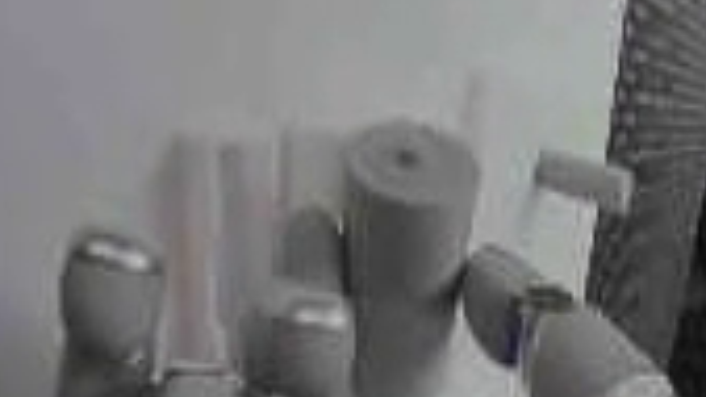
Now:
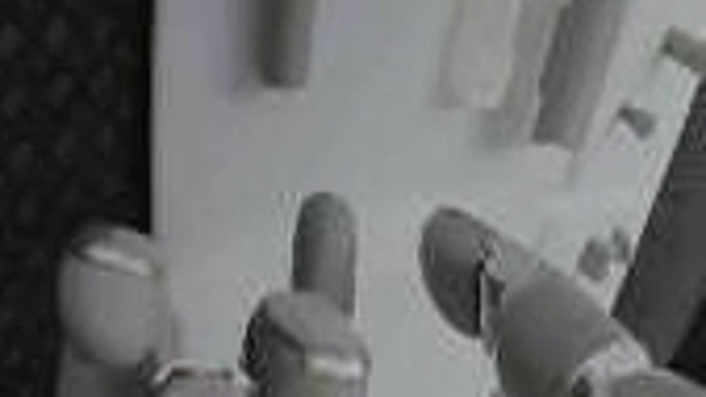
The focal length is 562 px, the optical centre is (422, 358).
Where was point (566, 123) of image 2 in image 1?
[384, 374]
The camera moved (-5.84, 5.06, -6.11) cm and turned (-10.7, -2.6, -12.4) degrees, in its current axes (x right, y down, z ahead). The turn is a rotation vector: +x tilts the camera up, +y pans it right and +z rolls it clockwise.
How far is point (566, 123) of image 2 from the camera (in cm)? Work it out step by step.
Match in image 1: (384, 374)
Lens distortion: too large to triangulate
Estimated depth ≈ 21.9 cm
